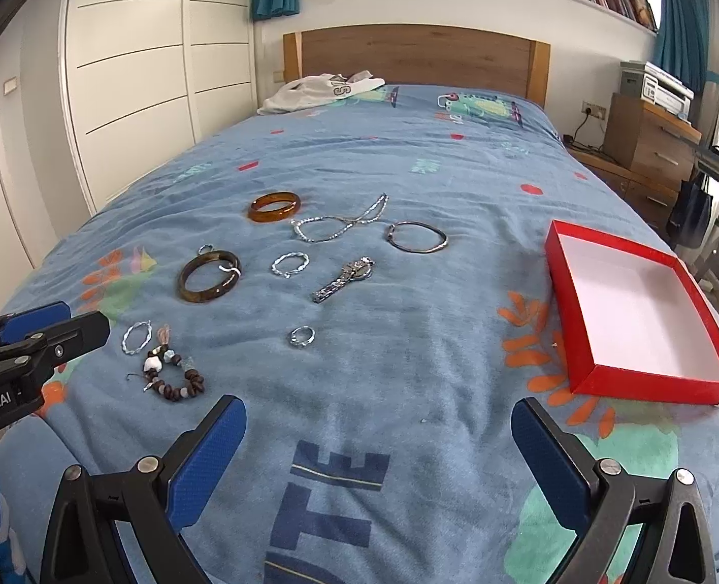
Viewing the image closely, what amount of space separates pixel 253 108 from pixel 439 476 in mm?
2318

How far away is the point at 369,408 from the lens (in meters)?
0.196

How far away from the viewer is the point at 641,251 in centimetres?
27.0

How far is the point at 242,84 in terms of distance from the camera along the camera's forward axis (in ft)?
5.339

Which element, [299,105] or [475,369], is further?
[299,105]

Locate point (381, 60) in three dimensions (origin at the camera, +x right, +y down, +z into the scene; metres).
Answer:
(0.102, -1.343, 1.449)

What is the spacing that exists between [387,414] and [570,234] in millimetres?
293

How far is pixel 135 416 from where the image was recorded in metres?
0.189

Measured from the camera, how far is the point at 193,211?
0.429 meters

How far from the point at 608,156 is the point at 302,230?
1.911 meters

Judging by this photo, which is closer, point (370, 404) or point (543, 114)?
point (370, 404)

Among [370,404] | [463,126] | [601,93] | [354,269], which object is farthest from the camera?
[601,93]

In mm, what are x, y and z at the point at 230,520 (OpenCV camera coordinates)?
(-83, 138, 143)

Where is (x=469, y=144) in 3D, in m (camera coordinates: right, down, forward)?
(0.282, -0.390, 0.719)

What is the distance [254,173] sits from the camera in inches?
21.08

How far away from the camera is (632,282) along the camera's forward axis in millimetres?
273

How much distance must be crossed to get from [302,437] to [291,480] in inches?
1.17

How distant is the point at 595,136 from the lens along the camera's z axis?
1354 millimetres

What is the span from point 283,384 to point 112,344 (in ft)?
0.691

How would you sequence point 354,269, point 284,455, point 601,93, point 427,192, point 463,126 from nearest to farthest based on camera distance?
point 284,455, point 354,269, point 427,192, point 463,126, point 601,93

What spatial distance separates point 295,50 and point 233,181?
1650 mm

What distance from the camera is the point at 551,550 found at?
0.353 ft

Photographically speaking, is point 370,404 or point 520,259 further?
point 520,259
